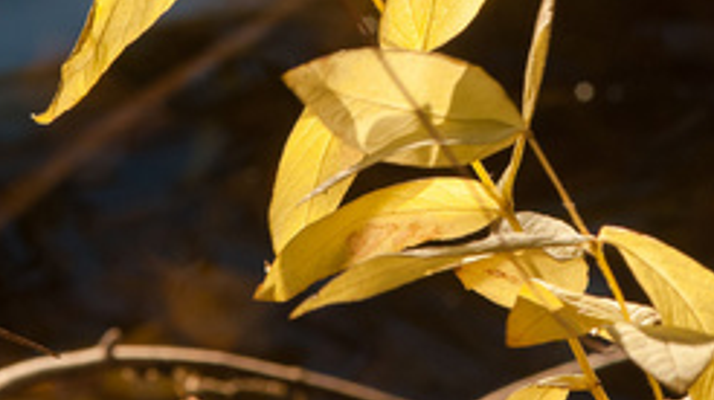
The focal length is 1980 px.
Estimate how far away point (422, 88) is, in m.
0.418
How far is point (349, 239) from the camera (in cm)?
43.8
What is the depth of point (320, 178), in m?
0.468
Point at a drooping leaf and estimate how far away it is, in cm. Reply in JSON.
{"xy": [454, 256], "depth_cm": 41.4}
